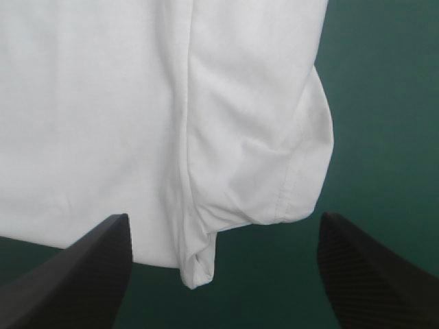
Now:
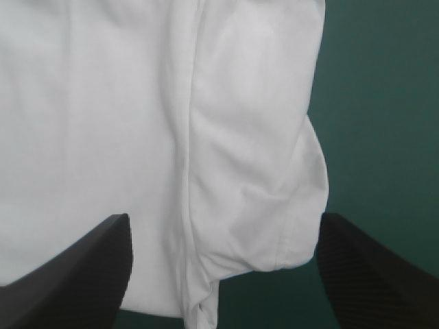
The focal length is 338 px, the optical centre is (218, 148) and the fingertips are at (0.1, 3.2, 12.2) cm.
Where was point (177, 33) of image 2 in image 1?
out of view
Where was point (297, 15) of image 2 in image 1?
out of view
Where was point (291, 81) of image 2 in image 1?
[299, 26]
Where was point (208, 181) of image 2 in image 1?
[207, 134]
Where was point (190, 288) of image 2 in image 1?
[187, 239]
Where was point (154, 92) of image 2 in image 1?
[150, 37]
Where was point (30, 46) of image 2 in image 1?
out of view
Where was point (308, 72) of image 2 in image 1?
[317, 17]
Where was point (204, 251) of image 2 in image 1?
[202, 203]
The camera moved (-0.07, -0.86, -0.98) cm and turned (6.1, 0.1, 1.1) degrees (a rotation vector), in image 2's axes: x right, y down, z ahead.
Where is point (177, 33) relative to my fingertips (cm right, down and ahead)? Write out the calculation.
Same point in image 1: out of view, so can't triangulate
Depth: about 22.6 cm
Right of the camera = (x - centre x) * depth / focal length = (177 - 218) * 22.6 / 338 = -2.7 cm
Down from the camera = (y - centre y) * depth / focal length = (33 - 148) * 22.6 / 338 = -7.7 cm
Offset = (right, down, depth) - fingertips = (-2.7, -7.7, 22.6) - (0.1, 3.2, 12.2) = (-2.8, -10.9, 10.4) cm
Between the fingers? no
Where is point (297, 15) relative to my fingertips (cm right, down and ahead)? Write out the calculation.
Same point in image 1: out of view, so can't triangulate
Depth: about 22.8 cm
Right of the camera = (x - centre x) * depth / focal length = (297 - 218) * 22.8 / 338 = 5.3 cm
Down from the camera = (y - centre y) * depth / focal length = (15 - 148) * 22.8 / 338 = -9.0 cm
Offset = (right, down, depth) - fingertips = (5.3, -9.0, 22.8) - (0.1, 3.2, 12.2) = (5.2, -12.2, 10.6) cm
Between the fingers? no
